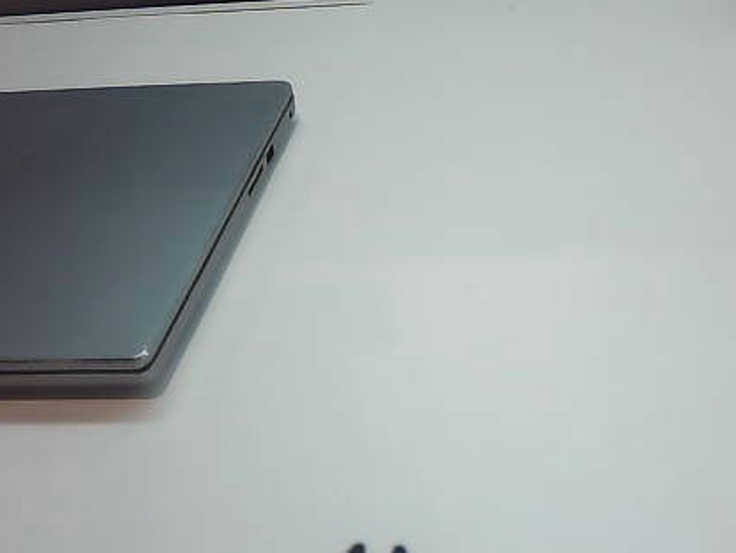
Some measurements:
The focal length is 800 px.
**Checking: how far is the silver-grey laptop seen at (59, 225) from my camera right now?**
approximately 37.4 centimeters

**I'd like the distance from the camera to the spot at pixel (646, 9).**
approximately 53.5 centimeters

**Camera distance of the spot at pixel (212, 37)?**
approximately 59.5 centimeters

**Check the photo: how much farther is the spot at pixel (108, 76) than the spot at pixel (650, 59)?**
approximately 8.6 centimeters

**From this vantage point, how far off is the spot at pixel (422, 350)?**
approximately 30.2 centimeters

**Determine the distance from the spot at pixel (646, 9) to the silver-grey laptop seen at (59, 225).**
approximately 39.9 centimeters

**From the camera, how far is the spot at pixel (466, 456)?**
approximately 26.0 centimeters

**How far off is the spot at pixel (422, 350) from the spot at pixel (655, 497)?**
approximately 10.1 centimeters

